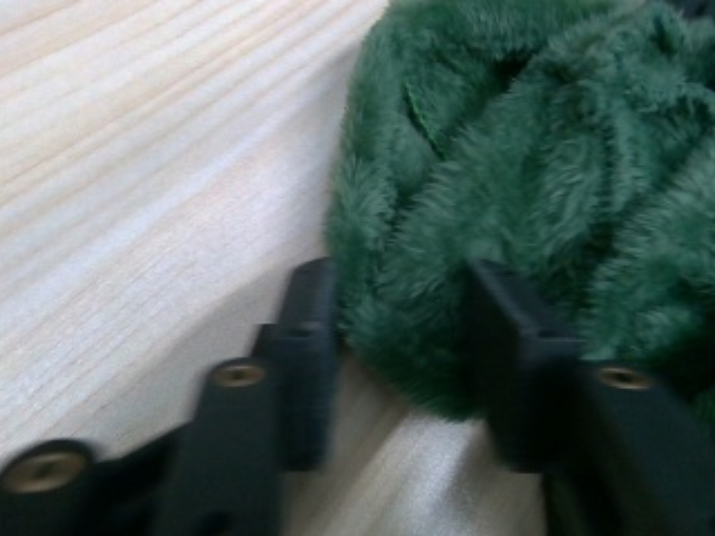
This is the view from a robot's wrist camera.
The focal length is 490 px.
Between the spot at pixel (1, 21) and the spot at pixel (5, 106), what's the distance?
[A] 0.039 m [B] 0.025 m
B
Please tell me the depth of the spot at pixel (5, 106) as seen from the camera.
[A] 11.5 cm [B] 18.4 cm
A
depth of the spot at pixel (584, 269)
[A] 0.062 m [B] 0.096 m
B
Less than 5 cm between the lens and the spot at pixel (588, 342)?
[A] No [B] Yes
A
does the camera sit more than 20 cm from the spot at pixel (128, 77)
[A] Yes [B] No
B
